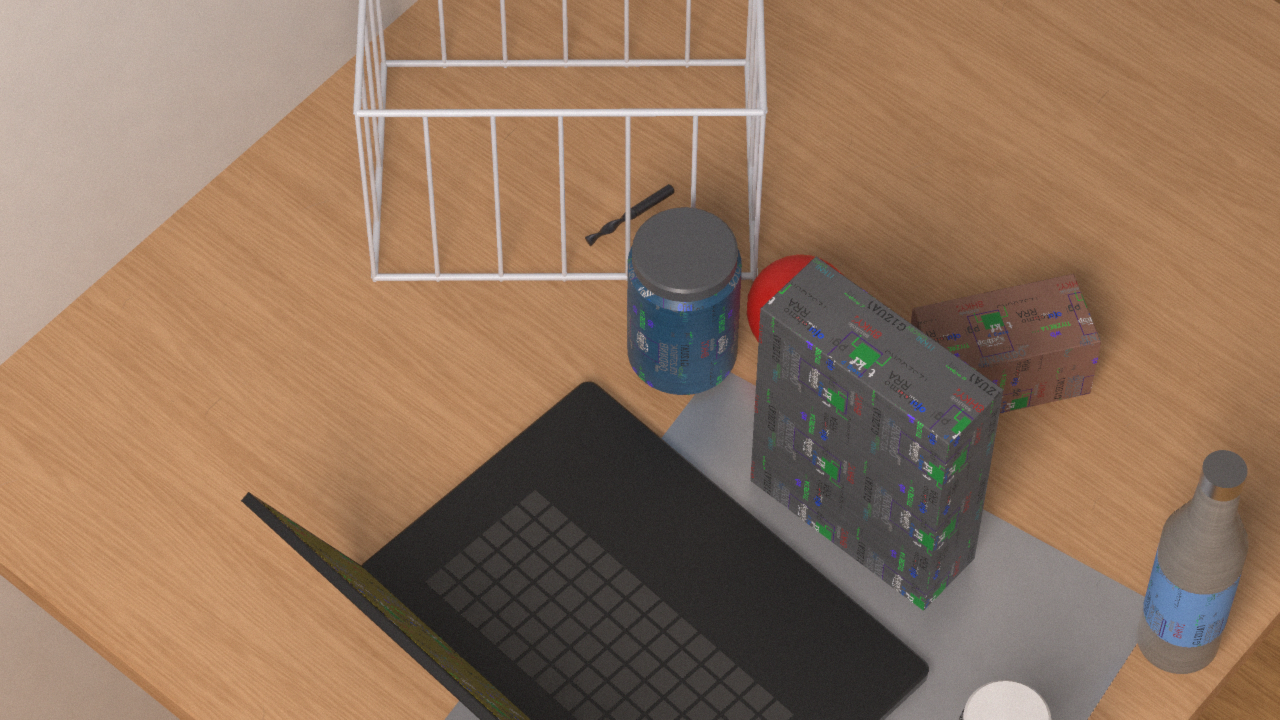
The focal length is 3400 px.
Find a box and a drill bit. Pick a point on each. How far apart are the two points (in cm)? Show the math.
Box: pixel (1021, 339), depth ~ 252.2 cm
Drill bit: pixel (633, 212), depth ~ 266.6 cm
Offset in the image plane ~ 30.5 cm
Depth offset = 266.6 - 252.2 = 14.4 cm
Total distance = sqrt(offset in the image plane**2 + depth offset**2) = sqrt(30.5**2 + 14.4**2) = 33.7 cm
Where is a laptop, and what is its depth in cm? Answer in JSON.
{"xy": [614, 589], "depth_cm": 246.8}
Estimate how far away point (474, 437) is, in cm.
255.7
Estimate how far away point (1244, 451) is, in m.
2.553
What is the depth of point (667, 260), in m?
2.476
